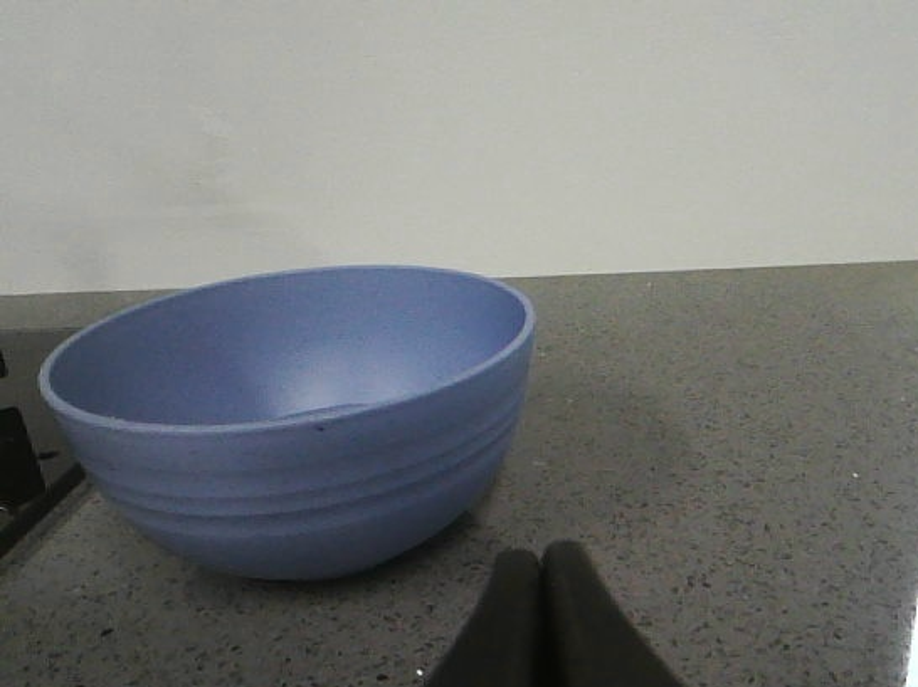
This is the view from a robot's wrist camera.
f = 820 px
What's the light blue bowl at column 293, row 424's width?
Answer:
That'd be about 122 mm.
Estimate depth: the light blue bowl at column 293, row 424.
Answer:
Looks like 198 mm.
